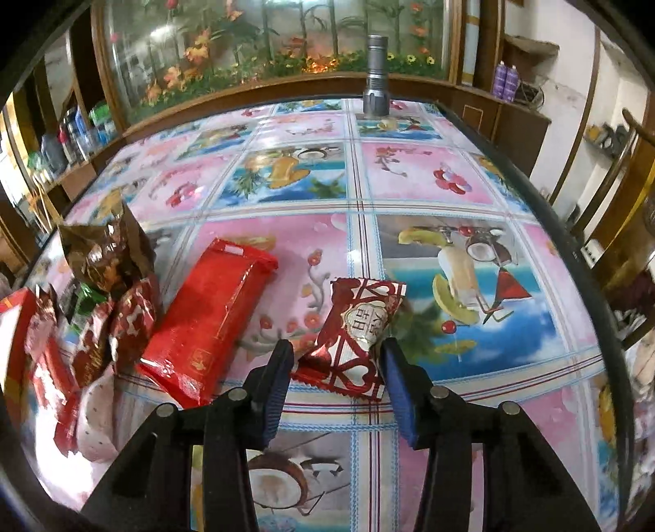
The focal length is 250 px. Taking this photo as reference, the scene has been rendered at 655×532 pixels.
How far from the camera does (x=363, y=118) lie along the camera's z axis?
0.348 m

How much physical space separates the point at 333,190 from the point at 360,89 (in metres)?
1.089

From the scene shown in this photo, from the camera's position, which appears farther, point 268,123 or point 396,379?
point 268,123

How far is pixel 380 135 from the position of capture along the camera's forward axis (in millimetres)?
301

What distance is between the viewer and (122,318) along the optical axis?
110 millimetres

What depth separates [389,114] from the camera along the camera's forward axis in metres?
0.366

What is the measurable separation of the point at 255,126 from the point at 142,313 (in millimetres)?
370

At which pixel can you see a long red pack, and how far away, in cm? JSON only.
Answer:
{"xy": [207, 323], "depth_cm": 12.2}

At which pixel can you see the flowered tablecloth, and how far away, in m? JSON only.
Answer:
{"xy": [430, 180], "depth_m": 0.225}

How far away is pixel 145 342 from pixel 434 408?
0.510 feet

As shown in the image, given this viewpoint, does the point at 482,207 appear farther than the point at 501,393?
Yes

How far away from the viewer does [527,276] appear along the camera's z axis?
0.150m

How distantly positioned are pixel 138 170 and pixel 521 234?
562 millimetres

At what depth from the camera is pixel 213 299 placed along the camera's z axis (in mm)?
132

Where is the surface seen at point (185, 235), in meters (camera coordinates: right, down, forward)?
(-0.130, -0.040, 0.190)

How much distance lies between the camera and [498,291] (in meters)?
0.144

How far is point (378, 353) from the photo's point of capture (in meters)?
0.109

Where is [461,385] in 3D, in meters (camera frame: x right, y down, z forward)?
(0.067, 0.054, 0.112)

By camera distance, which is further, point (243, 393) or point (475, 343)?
point (475, 343)
